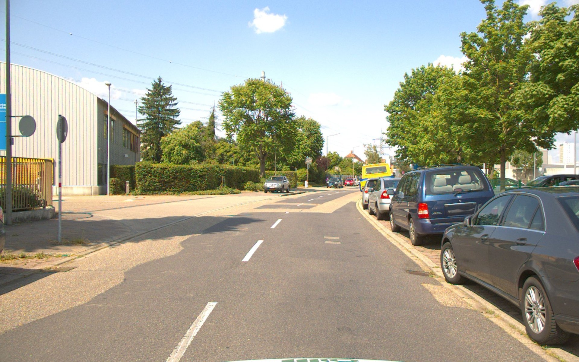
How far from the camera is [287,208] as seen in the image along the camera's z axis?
22660 millimetres

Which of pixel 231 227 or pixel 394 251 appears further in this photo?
pixel 231 227

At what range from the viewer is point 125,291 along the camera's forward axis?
6303 millimetres

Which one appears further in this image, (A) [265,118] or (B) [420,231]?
(A) [265,118]

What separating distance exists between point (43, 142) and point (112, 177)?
551 centimetres

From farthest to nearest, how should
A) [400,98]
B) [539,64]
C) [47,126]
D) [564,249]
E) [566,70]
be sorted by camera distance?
[400,98]
[47,126]
[539,64]
[566,70]
[564,249]

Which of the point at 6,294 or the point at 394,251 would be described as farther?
the point at 394,251

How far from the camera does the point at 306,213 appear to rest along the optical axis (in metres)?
19.4

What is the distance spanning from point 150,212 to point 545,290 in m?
17.1

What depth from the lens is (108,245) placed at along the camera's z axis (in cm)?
1119

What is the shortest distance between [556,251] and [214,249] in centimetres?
659

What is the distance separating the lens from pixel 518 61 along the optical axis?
19229 millimetres

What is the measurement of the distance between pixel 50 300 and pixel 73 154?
34.3 meters

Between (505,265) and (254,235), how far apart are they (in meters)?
7.30

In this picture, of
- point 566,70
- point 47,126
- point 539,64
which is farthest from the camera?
point 47,126

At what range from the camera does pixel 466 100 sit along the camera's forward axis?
19819 millimetres

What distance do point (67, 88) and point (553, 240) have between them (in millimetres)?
38757

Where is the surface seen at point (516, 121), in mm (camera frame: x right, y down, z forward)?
(9257, -2231, 20282)

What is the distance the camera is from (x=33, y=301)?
19.9ft

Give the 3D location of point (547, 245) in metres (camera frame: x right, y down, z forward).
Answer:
(2.44, 0.62, 4.69)

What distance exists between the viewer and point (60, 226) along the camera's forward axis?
13.8 meters

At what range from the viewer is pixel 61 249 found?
1019 cm

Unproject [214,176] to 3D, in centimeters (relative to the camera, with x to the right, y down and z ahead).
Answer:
(-708, -12, 4332)
